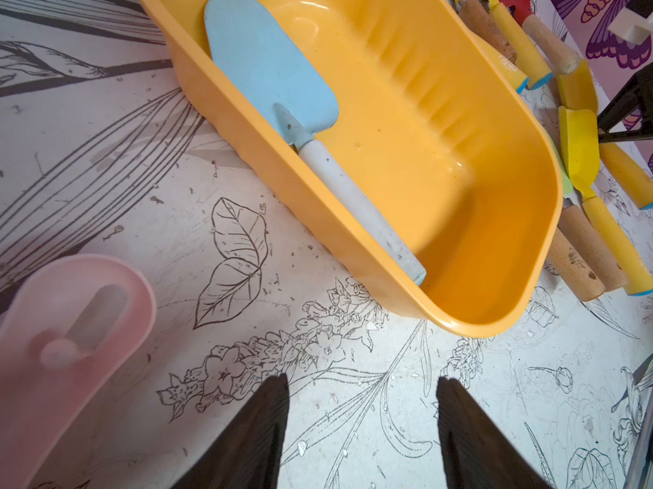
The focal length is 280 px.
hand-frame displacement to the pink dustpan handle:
10.6 centimetres to the left, then 0.7 centimetres up, then 0.1 centimetres back
